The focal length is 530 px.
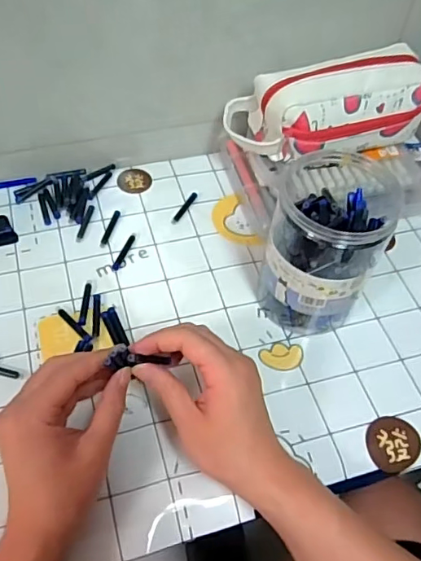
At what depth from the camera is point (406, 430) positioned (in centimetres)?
47.2

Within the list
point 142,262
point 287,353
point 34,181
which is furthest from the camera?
point 34,181

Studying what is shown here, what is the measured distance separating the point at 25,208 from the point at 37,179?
0.154 feet

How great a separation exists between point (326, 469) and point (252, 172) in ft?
1.097

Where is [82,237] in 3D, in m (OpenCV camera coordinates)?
(-0.140, -0.047, 0.573)

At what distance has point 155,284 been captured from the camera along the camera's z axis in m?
0.547

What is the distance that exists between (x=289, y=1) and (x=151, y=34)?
0.486 feet

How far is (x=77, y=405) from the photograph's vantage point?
17.34 inches

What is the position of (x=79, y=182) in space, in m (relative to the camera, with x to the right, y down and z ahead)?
(-0.154, -0.115, 0.614)

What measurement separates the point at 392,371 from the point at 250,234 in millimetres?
212

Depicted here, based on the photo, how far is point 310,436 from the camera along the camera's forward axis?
462 mm

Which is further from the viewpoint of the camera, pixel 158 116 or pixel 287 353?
pixel 158 116

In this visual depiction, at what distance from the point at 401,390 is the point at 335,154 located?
253 millimetres

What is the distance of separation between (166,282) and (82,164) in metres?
0.205

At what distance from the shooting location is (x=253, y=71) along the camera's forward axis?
60.0 centimetres

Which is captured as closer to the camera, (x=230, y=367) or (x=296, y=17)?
(x=230, y=367)

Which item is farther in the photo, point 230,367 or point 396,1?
point 396,1

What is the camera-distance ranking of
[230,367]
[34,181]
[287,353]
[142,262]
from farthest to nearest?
1. [34,181]
2. [142,262]
3. [287,353]
4. [230,367]

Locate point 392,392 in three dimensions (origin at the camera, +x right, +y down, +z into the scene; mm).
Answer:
(169, 104, 493)

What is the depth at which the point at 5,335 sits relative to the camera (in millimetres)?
497

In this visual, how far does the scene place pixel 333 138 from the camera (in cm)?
56.0

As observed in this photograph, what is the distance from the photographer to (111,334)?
1.658 feet

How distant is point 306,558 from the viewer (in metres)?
0.381
